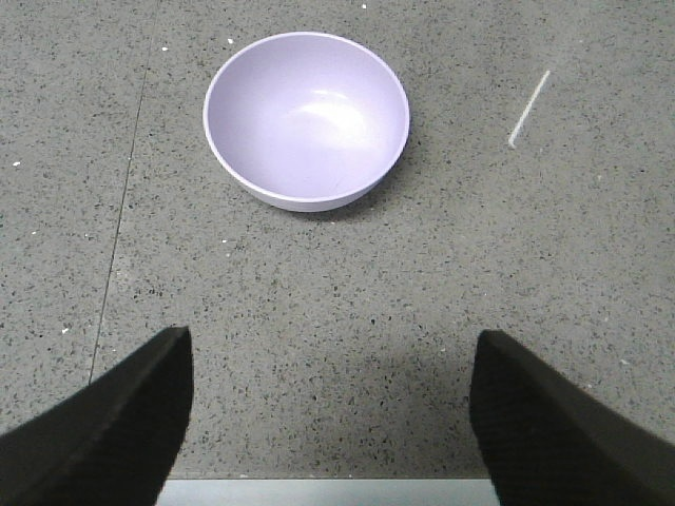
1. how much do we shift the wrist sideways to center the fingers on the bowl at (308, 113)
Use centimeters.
Should be 1.9 centimeters to the left.
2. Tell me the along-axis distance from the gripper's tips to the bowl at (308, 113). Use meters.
Roughly 0.296 meters.
